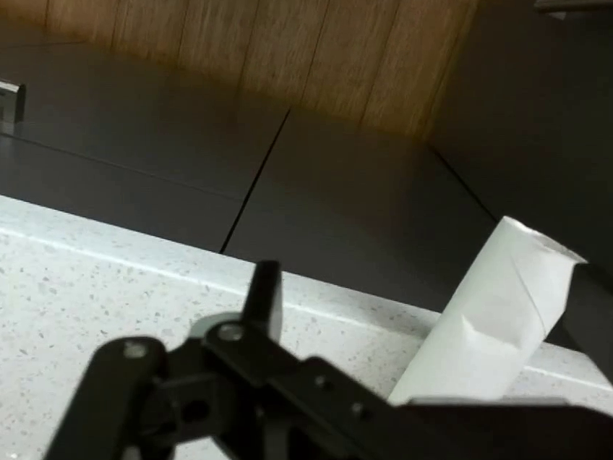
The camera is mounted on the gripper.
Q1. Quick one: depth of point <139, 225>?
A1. 385 mm or so.

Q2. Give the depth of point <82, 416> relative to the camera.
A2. 91 mm.

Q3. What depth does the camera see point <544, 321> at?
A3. About 244 mm.

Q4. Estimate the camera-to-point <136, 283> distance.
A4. I'd estimate 286 mm.

